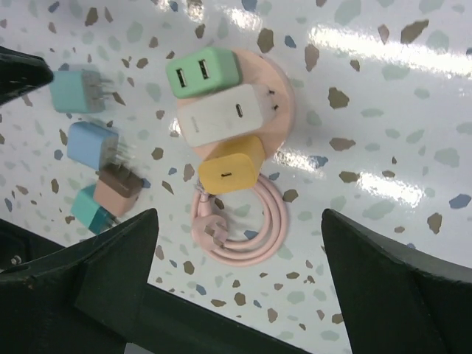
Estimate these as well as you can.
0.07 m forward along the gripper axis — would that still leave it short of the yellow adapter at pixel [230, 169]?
No.
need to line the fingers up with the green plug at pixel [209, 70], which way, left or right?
Left.
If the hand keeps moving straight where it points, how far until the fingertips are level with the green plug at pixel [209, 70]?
Roughly 9.6 cm.
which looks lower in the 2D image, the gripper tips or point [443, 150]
The gripper tips.
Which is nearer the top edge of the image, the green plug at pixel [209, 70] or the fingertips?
The green plug at pixel [209, 70].
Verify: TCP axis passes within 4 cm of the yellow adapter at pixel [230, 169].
Yes.
